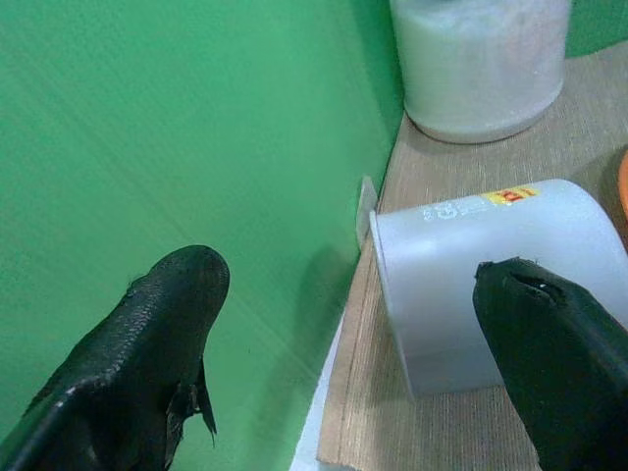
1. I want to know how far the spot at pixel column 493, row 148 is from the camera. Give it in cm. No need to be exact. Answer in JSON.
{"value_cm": 30}
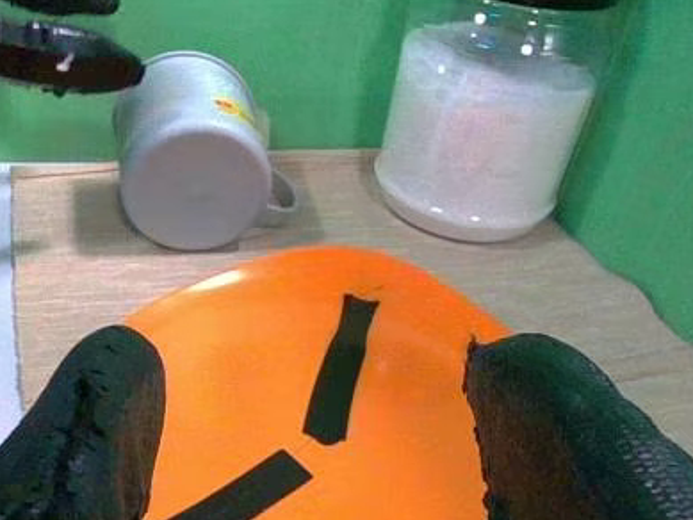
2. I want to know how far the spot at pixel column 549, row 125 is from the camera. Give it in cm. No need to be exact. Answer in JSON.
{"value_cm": 41}
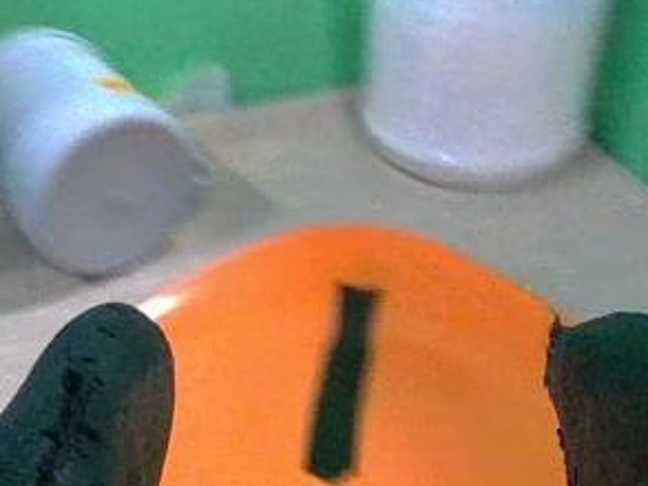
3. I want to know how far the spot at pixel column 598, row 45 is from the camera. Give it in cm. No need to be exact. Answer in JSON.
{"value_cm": 42}
